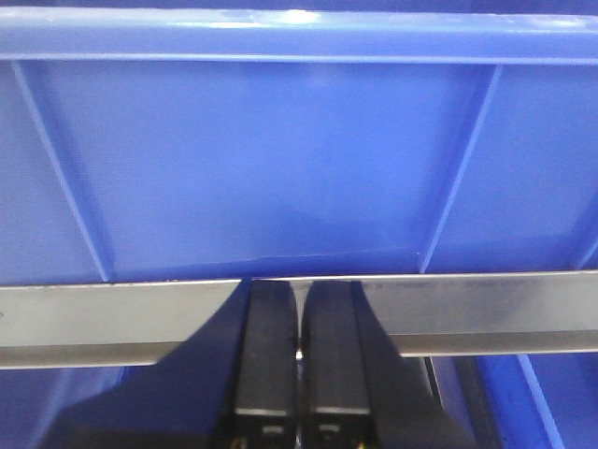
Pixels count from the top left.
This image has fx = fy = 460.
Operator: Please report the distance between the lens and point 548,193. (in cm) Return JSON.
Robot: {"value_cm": 24}
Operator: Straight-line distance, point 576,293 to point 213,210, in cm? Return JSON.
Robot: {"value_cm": 22}
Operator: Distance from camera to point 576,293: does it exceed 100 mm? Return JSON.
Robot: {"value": true}
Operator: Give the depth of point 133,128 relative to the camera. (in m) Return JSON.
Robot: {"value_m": 0.19}
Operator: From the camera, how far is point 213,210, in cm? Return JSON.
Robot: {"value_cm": 23}
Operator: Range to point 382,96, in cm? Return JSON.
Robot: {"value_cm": 19}
